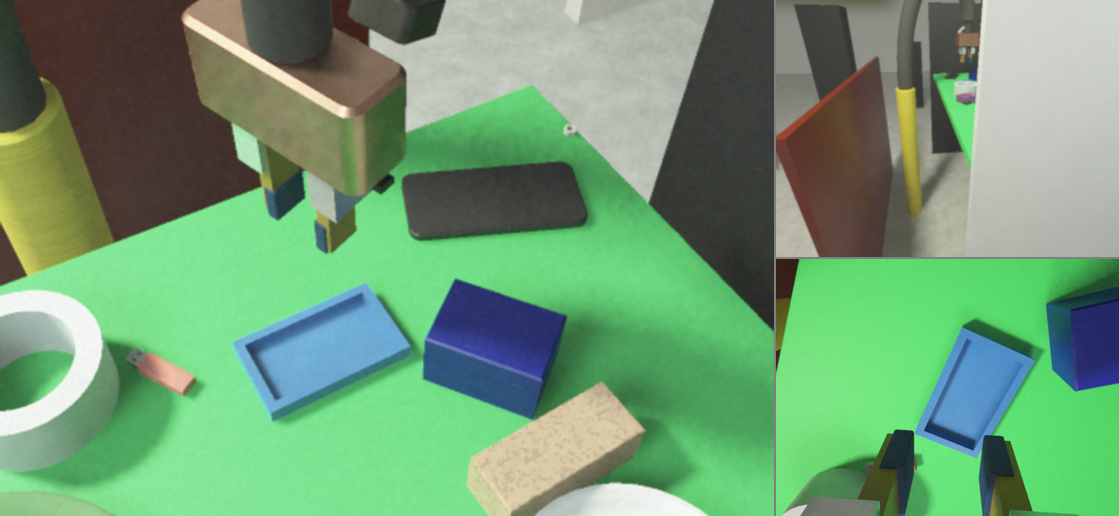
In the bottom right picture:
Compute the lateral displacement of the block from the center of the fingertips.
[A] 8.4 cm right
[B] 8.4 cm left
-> A
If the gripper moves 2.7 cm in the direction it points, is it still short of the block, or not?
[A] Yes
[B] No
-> A
